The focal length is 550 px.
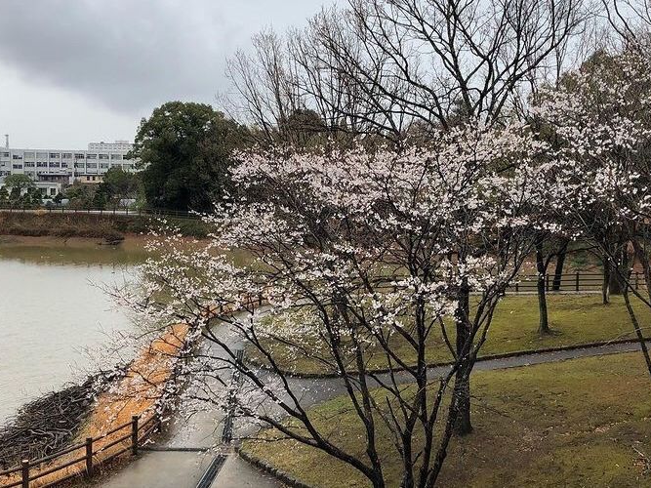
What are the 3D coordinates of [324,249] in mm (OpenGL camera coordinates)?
(-16, -85, -8742)

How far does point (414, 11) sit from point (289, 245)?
595 centimetres

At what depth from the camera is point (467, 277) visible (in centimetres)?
779

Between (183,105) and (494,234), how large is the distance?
128 feet

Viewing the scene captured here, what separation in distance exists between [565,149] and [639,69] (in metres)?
2.48

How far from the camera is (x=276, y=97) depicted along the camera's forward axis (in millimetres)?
18426

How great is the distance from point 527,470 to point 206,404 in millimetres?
5384

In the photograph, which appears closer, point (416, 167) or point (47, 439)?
point (416, 167)

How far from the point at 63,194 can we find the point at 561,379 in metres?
67.9

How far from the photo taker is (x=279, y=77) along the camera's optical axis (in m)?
18.5

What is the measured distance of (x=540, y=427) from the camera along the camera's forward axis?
34.1ft

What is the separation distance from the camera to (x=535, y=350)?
15758mm

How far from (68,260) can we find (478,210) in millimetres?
35039

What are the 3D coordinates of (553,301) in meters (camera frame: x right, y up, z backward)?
(9.51, -2.38, -22.90)

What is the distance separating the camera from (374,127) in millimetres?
13333

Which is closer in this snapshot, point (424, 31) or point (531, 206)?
point (531, 206)

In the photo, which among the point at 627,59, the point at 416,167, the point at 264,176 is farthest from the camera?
the point at 264,176

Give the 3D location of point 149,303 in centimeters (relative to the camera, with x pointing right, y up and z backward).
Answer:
(-282, -95, -886)

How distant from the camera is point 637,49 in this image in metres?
9.24

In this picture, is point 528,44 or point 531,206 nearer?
point 531,206

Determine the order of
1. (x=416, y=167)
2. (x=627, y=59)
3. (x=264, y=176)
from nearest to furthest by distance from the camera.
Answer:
(x=416, y=167)
(x=627, y=59)
(x=264, y=176)

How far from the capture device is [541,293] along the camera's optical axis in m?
16.4

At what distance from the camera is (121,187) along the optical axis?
218ft
